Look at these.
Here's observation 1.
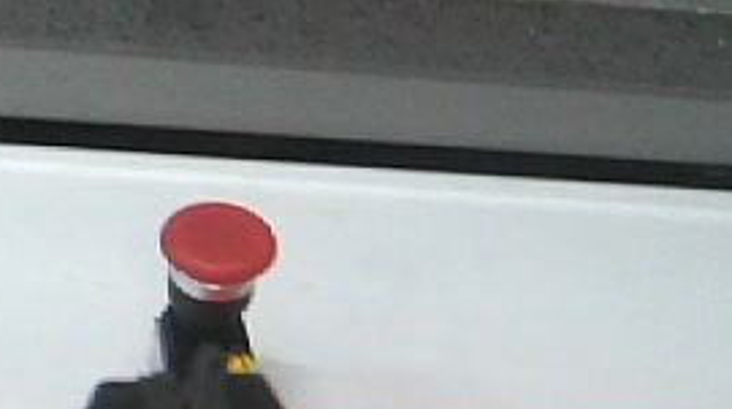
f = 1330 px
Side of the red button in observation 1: left.
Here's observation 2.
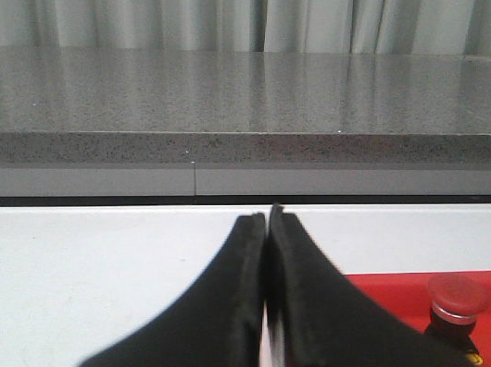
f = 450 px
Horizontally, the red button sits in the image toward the right.
